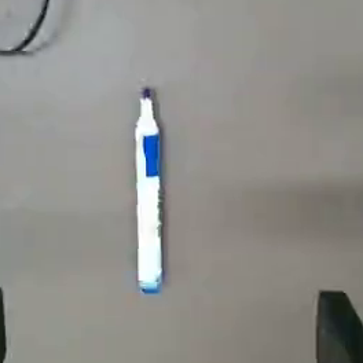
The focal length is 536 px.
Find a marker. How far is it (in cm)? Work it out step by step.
Location: (150, 213)
Edges: (146, 88), (150, 292)
Apparent size = √((150 − 146)² + (292 − 88)²) = 204 px
True size ≈ 13.7 cm
Distance = focal length × true size ÷ apparent size = 536 × 13.7 ÷ 204 = 36.0 cm
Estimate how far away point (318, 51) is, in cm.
33.5
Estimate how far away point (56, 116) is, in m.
0.364
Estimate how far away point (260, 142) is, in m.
0.347
